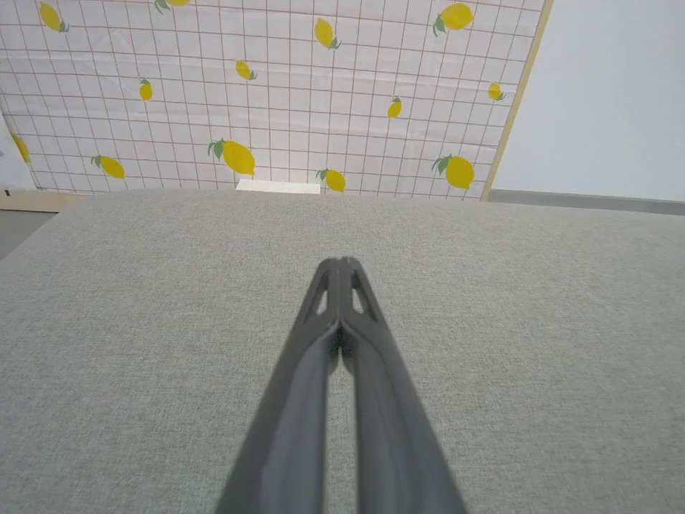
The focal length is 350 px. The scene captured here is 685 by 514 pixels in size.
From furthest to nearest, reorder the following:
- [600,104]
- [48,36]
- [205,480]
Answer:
[600,104], [48,36], [205,480]

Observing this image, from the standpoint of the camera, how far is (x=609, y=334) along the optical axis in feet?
0.88

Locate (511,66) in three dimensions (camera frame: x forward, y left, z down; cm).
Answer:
(74.9, -35.9, -40.8)

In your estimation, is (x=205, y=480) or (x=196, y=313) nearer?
(x=205, y=480)

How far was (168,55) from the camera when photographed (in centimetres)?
69.7

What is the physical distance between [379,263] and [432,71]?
2.029ft

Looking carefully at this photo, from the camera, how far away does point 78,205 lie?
374 mm

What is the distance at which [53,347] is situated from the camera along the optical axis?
0.22 metres

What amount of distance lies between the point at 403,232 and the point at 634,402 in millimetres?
213

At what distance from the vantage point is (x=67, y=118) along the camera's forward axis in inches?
29.80

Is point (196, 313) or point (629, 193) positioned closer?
point (196, 313)

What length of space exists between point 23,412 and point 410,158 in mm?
828

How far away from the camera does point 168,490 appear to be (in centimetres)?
16.4

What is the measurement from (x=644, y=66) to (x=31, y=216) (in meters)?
1.68

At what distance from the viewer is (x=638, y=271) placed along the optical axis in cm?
33.6

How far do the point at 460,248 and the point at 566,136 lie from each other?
0.92 meters

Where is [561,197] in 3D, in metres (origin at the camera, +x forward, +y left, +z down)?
(1.128, -0.684, -0.189)

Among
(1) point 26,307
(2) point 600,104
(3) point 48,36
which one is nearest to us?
(1) point 26,307

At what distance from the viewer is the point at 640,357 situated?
25.2 cm

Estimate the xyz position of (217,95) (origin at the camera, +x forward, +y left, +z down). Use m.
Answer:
(0.752, 0.279, -0.359)

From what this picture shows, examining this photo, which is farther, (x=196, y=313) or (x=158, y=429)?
(x=196, y=313)

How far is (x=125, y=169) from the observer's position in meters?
0.84

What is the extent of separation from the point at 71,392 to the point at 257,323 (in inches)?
4.53
